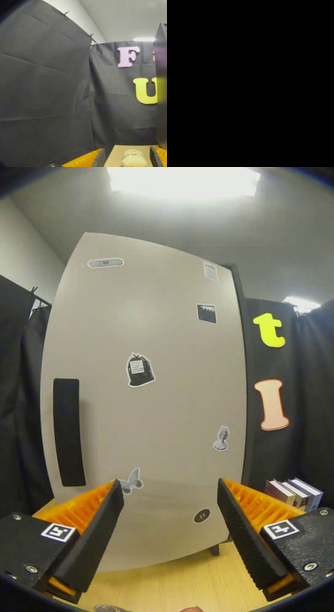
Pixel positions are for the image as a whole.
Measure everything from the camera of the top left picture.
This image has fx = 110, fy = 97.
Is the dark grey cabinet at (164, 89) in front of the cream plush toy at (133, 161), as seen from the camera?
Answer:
No
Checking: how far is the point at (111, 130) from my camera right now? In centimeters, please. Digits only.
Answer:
91.1
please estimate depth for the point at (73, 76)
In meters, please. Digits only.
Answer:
0.984
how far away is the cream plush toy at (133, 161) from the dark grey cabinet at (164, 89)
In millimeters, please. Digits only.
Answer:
497
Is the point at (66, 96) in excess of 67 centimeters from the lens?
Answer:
Yes
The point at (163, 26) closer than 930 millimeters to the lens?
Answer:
Yes
